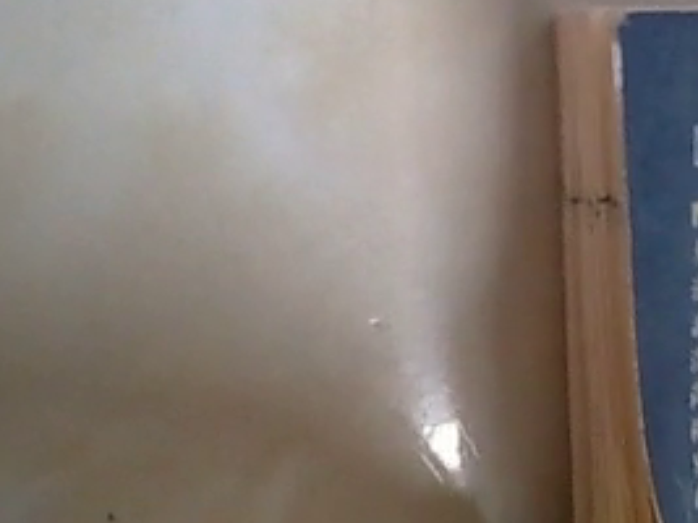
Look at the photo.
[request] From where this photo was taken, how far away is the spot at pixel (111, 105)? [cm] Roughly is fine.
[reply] 8 centimetres.
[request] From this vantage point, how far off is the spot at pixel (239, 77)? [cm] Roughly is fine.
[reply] 8 centimetres.
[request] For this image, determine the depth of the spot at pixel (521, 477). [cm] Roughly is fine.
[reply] 10 centimetres.
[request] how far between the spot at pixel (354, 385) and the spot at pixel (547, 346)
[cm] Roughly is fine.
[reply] 2 centimetres.
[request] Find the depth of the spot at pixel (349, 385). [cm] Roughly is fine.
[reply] 9 centimetres.
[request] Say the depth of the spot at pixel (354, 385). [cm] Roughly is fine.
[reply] 9 centimetres.
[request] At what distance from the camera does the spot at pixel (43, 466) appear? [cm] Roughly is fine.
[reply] 8 centimetres.
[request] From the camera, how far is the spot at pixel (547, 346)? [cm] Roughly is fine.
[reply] 9 centimetres.
